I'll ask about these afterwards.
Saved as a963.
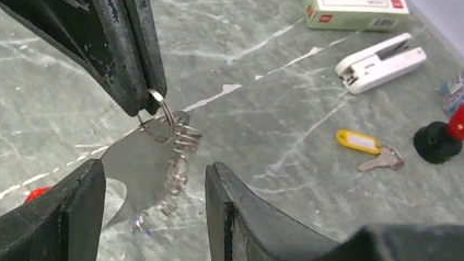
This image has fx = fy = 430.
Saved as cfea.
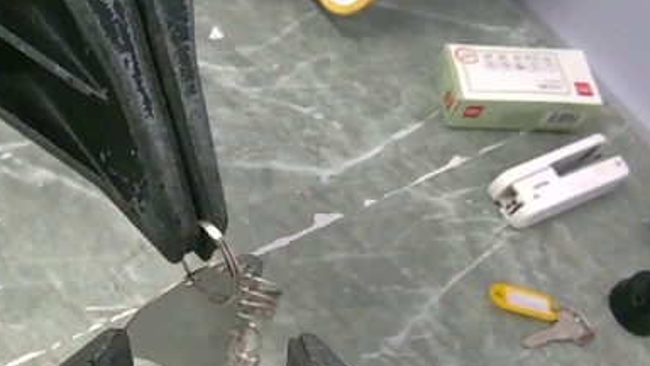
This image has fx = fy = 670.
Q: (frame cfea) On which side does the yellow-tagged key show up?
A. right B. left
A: A.
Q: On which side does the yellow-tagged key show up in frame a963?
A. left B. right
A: B.
